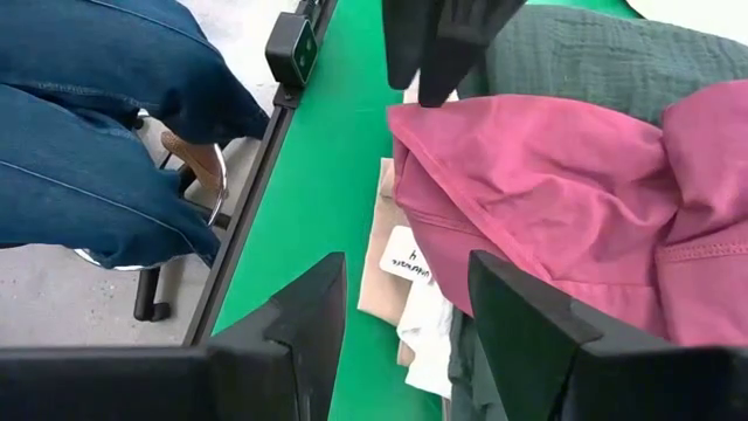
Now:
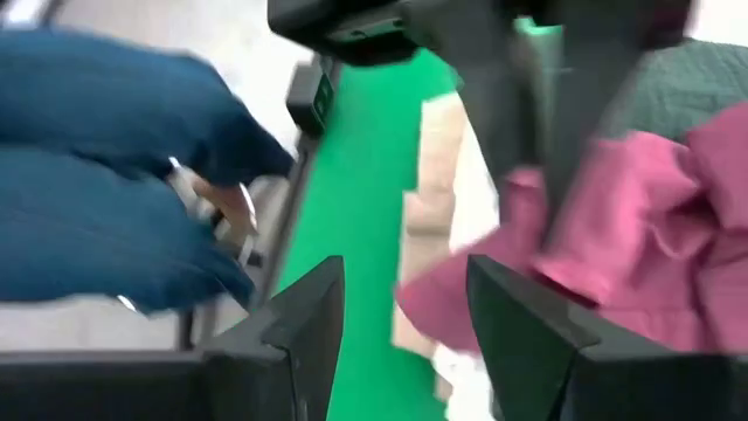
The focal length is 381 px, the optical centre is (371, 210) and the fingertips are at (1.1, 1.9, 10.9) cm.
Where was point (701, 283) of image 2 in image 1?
[660, 259]
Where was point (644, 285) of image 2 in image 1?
[606, 259]
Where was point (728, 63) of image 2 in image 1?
[713, 54]
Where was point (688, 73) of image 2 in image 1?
[673, 58]
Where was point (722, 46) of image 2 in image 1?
[707, 36]
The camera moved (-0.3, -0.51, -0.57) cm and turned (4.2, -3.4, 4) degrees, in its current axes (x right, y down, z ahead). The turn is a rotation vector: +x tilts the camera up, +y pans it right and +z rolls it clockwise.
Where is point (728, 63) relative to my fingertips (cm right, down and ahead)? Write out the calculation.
Match in image 1: (713, 54)
Lens distortion: small, but the shift is too small to rely on once the turn is undone
Depth: about 22.0 cm
Right of the camera: about 20.9 cm
Down from the camera: about -8.5 cm
From the fingertips = (right, down, depth) - fingertips = (20.9, -8.5, 22.0) - (1.1, 1.9, 10.9) = (19.8, -10.4, 11.1) cm
Is that point where the fingertips would close? no
